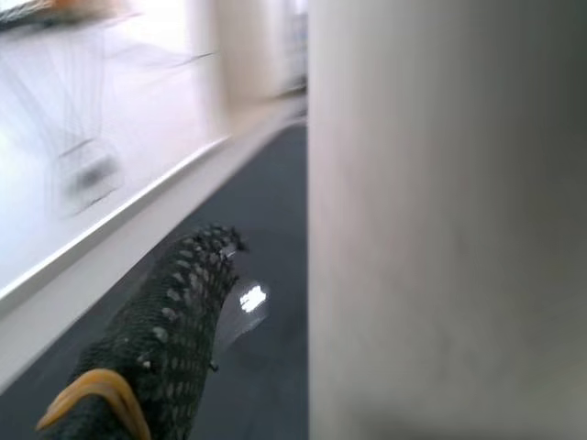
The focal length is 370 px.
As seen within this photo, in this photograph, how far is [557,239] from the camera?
0.222 feet

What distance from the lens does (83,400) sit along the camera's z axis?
0.206 feet

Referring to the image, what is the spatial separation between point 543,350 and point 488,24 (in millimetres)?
60

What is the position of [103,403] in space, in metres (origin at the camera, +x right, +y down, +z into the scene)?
(-0.033, 0.033, 0.063)

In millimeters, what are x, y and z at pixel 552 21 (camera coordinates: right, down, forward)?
(51, -37, 73)

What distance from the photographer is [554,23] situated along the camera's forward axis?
74 millimetres

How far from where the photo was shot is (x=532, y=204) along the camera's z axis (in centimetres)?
6.8

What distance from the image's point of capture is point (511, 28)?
6.6 cm

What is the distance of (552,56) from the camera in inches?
2.99

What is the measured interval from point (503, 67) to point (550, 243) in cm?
3.6

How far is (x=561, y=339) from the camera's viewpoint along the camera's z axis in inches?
2.65

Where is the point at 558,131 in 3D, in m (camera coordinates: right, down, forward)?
(0.049, -0.015, 0.069)

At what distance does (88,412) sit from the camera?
2.42 inches

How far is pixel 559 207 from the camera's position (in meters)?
0.067
